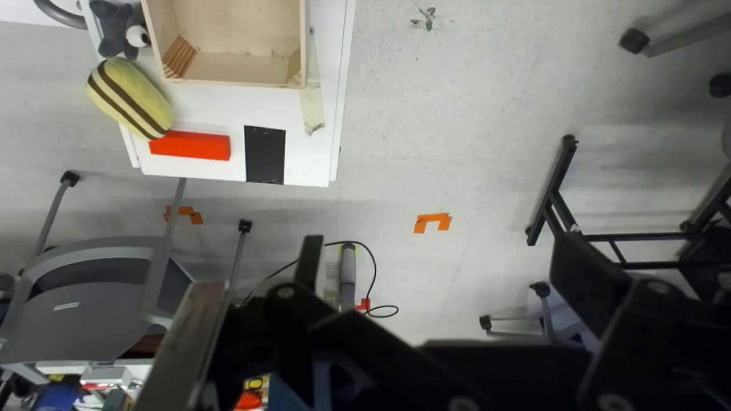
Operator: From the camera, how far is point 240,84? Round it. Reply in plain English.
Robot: 0.4 meters or so.
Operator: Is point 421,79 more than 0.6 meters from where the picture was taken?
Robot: Yes
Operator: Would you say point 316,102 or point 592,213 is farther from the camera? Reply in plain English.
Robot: Point 592,213 is further.
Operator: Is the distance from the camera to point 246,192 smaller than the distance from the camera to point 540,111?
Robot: No
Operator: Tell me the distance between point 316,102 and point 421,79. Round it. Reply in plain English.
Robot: About 0.9 meters apart.
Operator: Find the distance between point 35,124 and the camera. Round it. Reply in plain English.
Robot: The camera is 1.4 meters from point 35,124.
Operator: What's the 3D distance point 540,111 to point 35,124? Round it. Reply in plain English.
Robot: Approximately 1.7 meters.
